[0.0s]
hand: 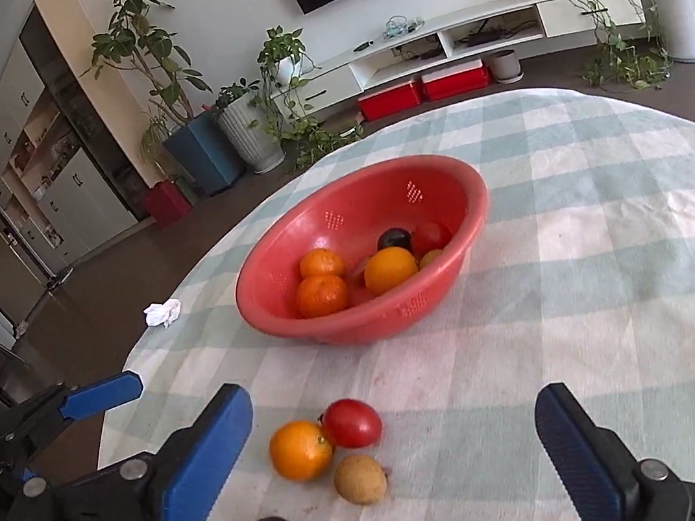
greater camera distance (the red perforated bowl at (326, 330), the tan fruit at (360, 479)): red perforated bowl
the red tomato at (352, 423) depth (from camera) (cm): 20.3
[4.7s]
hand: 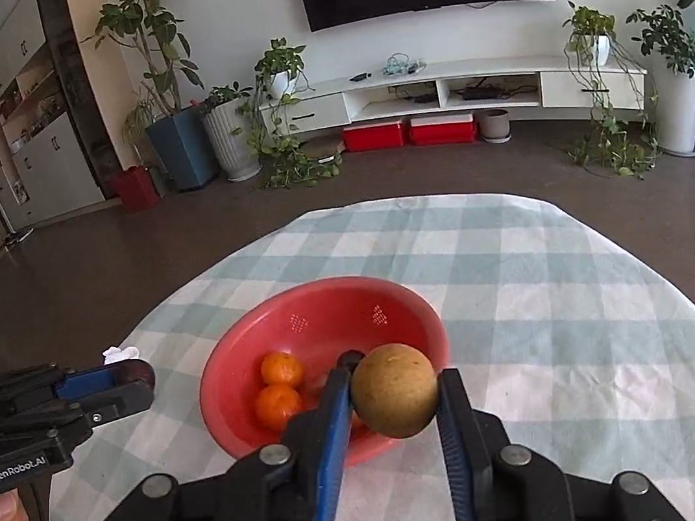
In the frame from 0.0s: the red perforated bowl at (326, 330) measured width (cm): 17.9
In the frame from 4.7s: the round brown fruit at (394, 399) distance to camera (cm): 10.8
